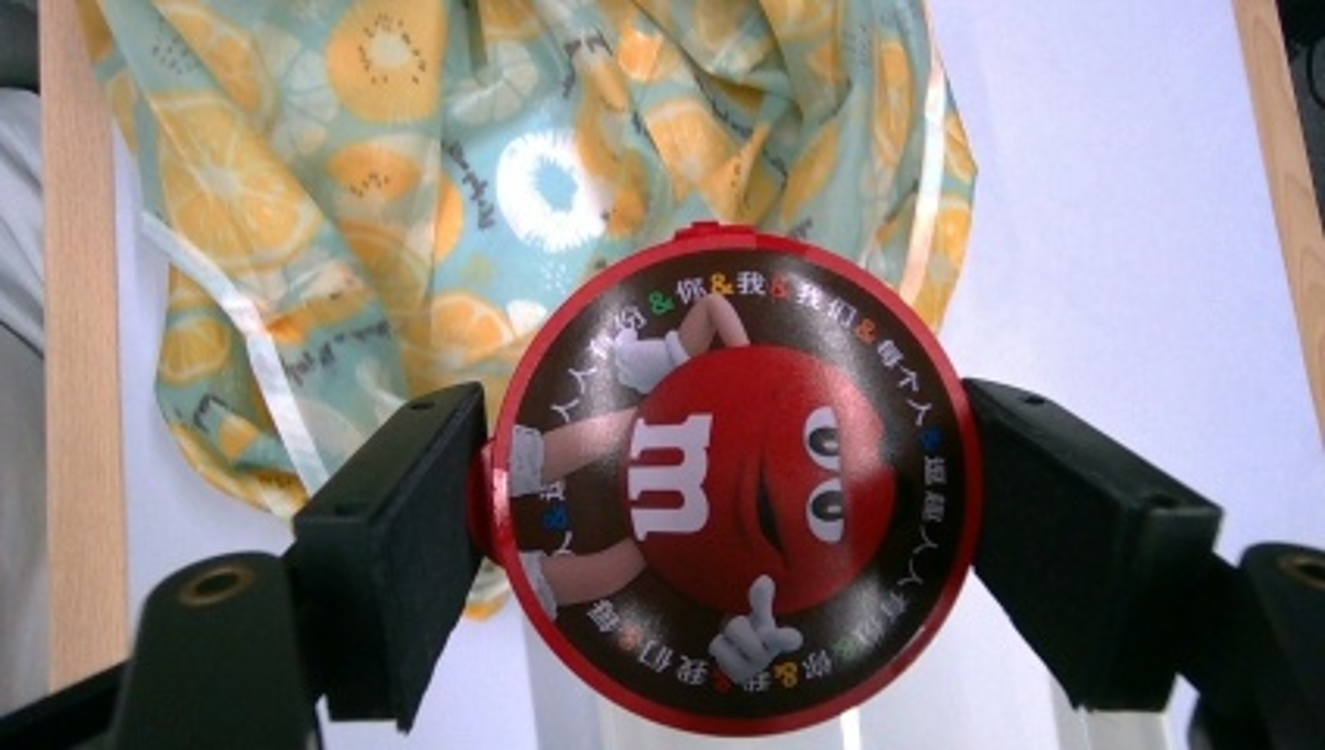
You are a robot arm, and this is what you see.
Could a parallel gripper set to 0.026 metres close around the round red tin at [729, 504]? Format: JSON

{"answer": false}

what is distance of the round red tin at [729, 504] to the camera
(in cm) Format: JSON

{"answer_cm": 8.5}

